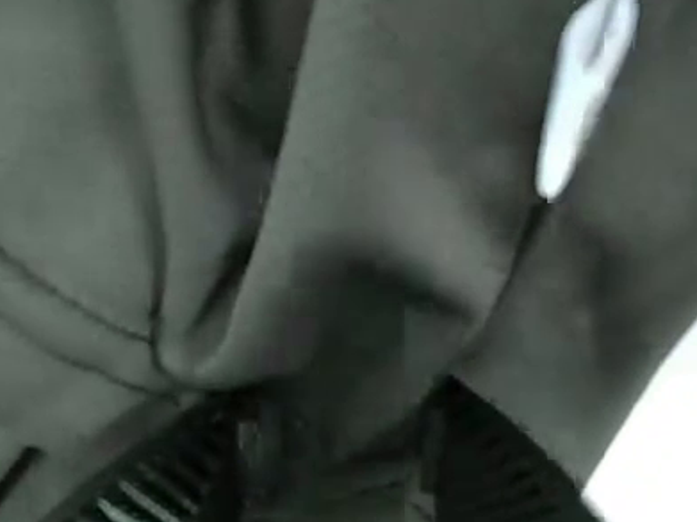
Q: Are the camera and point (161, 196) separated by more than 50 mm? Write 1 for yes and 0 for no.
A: 1
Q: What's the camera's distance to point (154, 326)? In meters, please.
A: 0.122 m.
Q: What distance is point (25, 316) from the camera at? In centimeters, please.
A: 11.5 cm.
